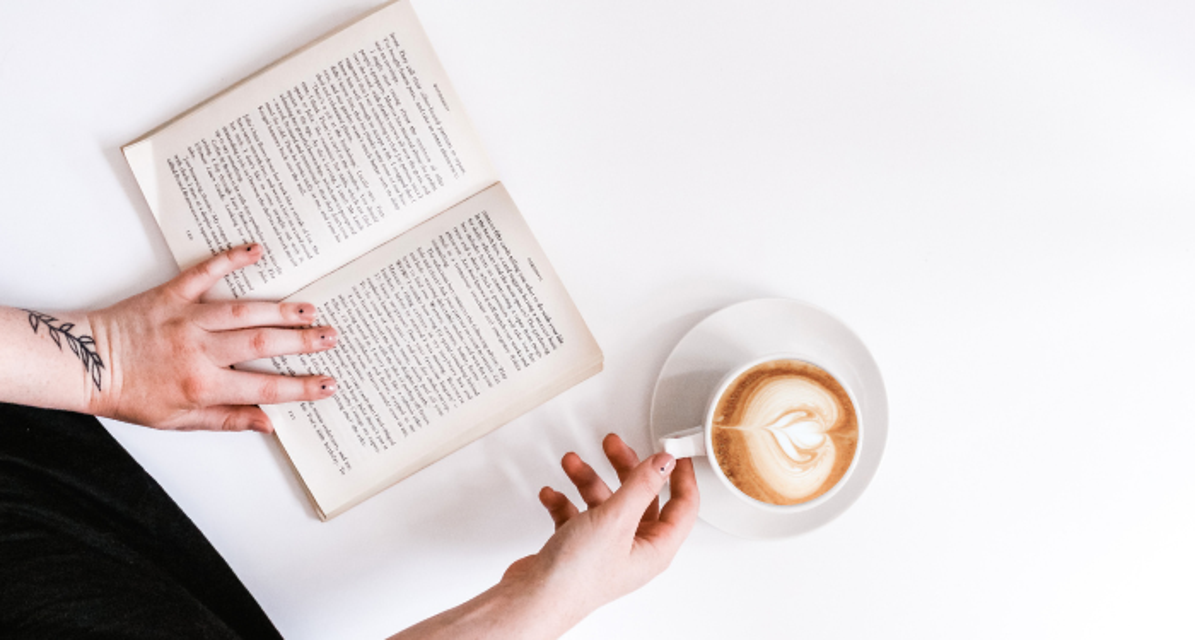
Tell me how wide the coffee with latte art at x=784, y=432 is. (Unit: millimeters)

About 90 mm.

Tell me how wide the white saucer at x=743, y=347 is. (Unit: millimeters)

About 157 mm.

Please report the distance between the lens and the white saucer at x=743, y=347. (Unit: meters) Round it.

About 0.55 m.

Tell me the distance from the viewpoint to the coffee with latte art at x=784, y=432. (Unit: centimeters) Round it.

About 51 cm.

